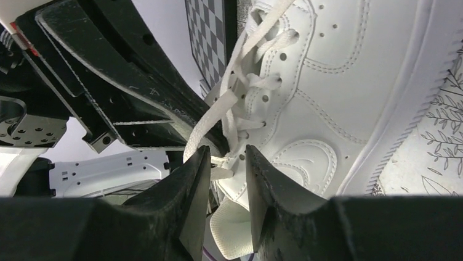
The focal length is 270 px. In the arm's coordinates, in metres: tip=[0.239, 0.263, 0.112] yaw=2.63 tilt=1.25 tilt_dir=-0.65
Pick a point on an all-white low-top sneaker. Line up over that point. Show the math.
All-white low-top sneaker: at (348, 44)
Where the gripper would land: (270, 137)
Offset right in the picture ≈ 0.005 m
Offset up in the picture ≈ 0.057 m
Picture right, in the arm's axes = (cos(yaw), sin(yaw)) = (cos(2.63), sin(2.63)) = (-0.872, 0.490)
Picture up, in the arm's axes = (-sin(yaw), cos(yaw)) = (-0.490, -0.872)
Move = offset right * picture right + offset up * picture up = 0.005 * (-0.872, 0.490) + 0.057 * (-0.490, -0.872) = (-0.032, -0.047) m
Goal = tip + move = (0.239, 0.263) + (-0.032, -0.047) = (0.207, 0.216) m
Length of the move = sqrt((-0.032)^2 + (-0.047)^2) = 0.057 m
Lined up to begin with (within 0.02 m)? 0.057 >= 0.02, so no
